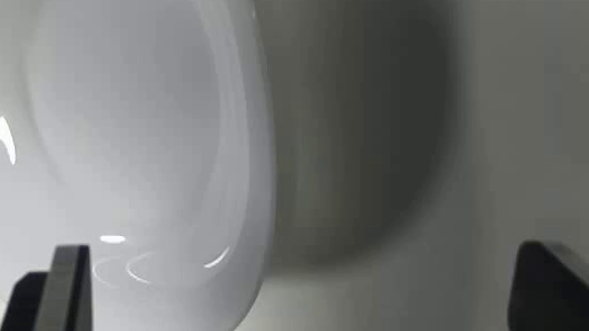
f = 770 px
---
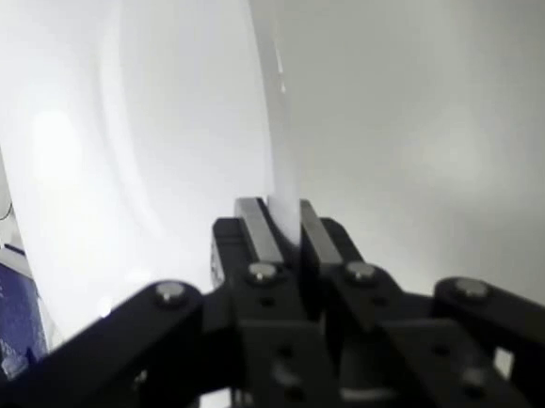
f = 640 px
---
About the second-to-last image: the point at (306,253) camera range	11.8 inches
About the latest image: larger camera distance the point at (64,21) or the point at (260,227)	the point at (64,21)
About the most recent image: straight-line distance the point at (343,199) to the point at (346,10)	3.4 inches
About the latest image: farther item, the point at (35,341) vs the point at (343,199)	the point at (35,341)
